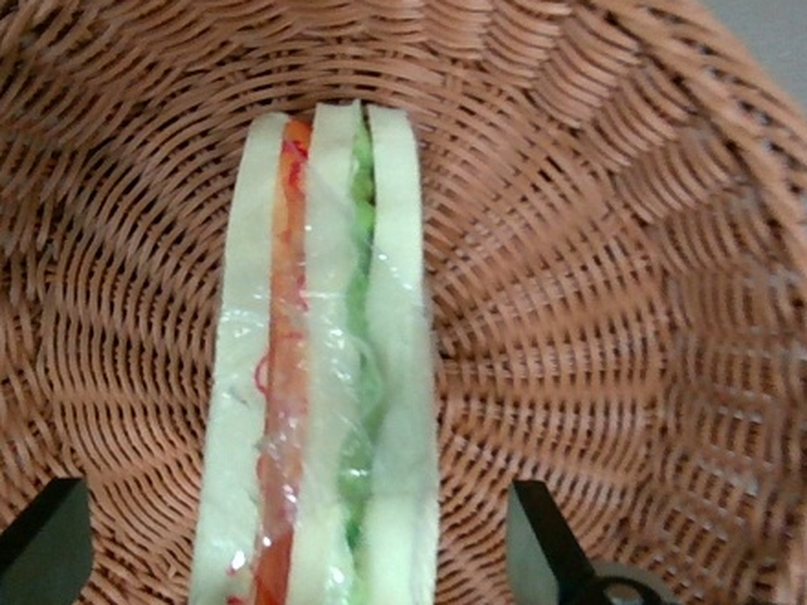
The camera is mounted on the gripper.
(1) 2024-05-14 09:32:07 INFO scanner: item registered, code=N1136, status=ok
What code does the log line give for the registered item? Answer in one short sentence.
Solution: The code is N1136.
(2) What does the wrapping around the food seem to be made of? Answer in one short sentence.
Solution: It seems to be made of clear plastic film.
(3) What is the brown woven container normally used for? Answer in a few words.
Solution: Holding or carrying things
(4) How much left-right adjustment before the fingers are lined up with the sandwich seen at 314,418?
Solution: Right: 0.3 cm.
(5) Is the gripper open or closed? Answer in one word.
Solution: Open
